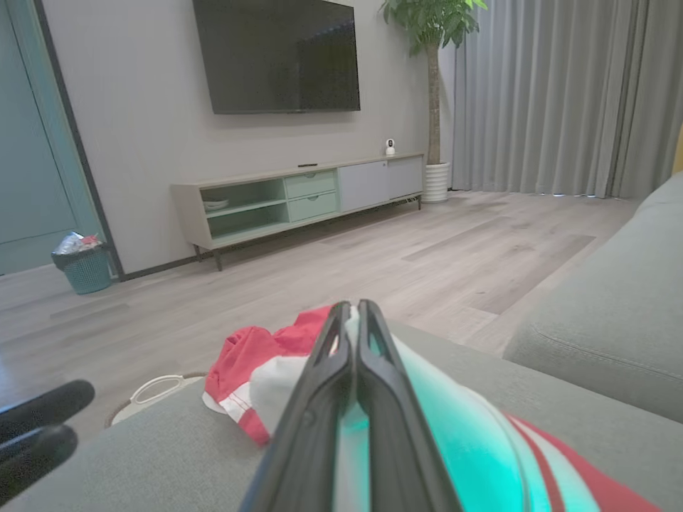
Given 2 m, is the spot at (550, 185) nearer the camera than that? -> No
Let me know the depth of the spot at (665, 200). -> 1.26 m
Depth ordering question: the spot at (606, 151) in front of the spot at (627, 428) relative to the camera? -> No
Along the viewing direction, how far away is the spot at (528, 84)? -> 3.31 m
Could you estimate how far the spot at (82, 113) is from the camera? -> 1.83 m
